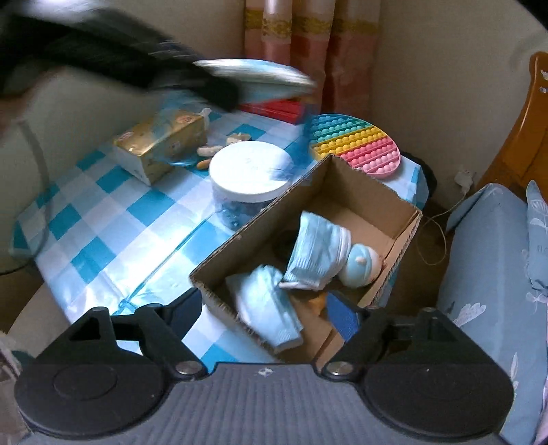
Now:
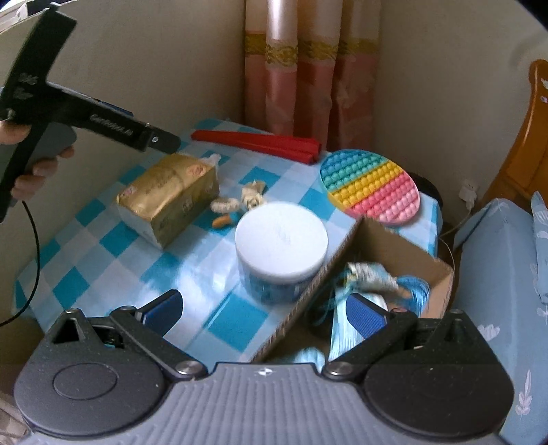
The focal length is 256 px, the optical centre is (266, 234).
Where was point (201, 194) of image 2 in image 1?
[189, 140]
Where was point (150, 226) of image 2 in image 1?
[140, 160]
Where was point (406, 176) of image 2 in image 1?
[389, 140]
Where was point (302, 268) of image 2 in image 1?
[268, 190]
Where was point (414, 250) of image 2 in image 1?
[382, 190]
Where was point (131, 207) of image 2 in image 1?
[125, 147]
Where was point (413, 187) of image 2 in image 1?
[395, 150]
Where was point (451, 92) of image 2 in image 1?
[449, 76]
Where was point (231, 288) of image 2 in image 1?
[206, 217]
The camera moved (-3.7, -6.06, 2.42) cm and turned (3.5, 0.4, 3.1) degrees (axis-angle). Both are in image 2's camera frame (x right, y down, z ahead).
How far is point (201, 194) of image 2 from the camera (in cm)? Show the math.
In image 1: (189, 140)
Lens distortion: too large to triangulate
Depth ≈ 34.7 cm
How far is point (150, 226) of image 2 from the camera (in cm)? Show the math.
In image 1: (140, 160)
Lens distortion: too large to triangulate
Depth ≈ 28.4 cm
